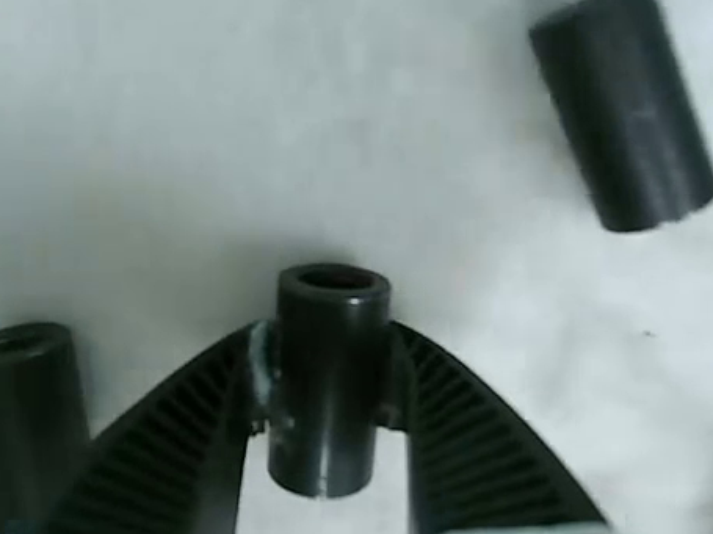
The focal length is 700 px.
What's the depth to point (162,356) (inches)? Just the number.
Answer:
4.8
What depth does the camera see point (505,3) at (inches)? Just the number.
Answer:
4.3
what is distance of point (220,243) to the camera
(Unit: inches) Just the number.
Answer:
4.6
